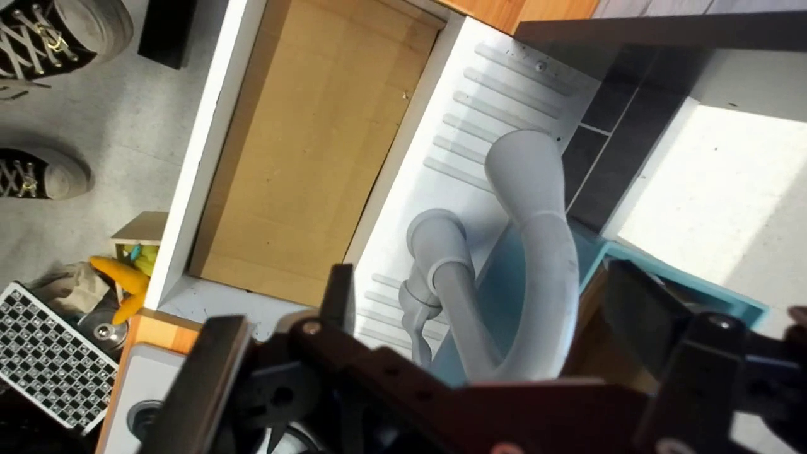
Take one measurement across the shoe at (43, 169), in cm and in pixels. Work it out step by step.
Actual size: about 9.3 cm
Endpoints: (43, 198), (44, 148)
Size in the image = sqrt((44 - 43)^2 + (198 - 148)^2) = 50 px
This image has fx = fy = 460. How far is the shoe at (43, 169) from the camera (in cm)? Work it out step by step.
Depth = focal length * actual size / size in the image = 460 * 9.3 / 50 = 85.6 cm
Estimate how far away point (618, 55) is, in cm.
22.8
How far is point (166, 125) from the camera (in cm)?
88.6
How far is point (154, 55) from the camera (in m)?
0.809
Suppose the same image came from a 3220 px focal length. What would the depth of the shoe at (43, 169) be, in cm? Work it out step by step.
Depth = focal length * actual size / size in the image = 3220 * 9.3 / 50 = 598.9 cm
